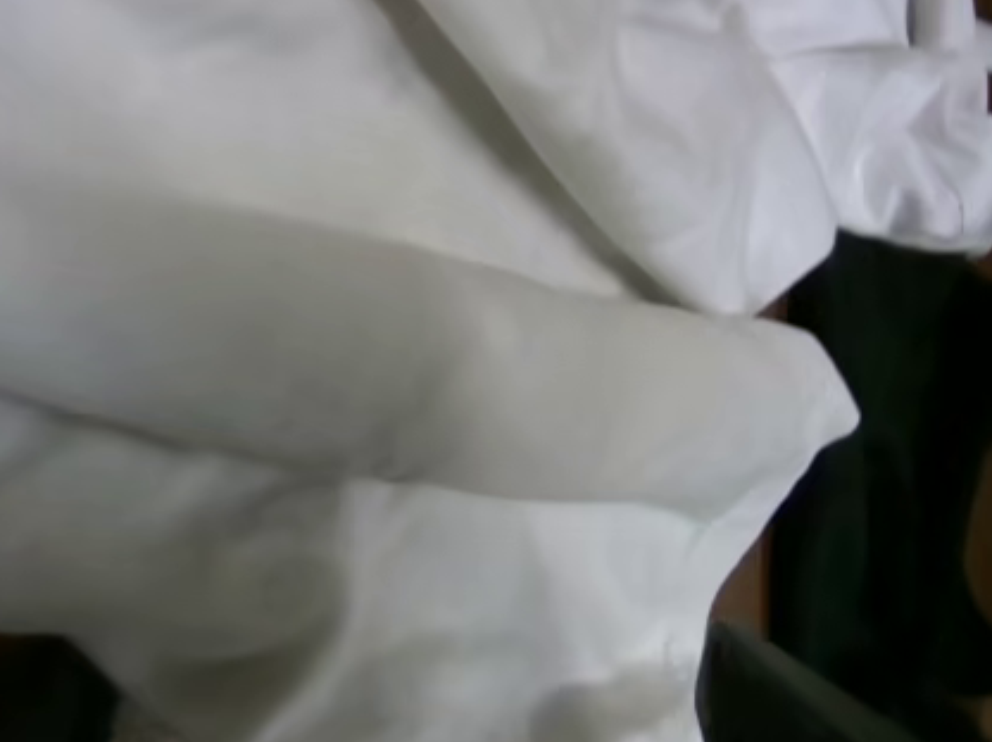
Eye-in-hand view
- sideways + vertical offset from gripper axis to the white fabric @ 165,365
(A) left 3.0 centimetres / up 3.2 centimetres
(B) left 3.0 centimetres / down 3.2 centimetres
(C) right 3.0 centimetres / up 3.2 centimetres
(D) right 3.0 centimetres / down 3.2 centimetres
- (A)
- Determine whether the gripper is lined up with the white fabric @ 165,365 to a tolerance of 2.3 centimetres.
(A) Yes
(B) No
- (B)
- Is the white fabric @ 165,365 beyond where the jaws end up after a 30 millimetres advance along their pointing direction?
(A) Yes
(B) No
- (B)
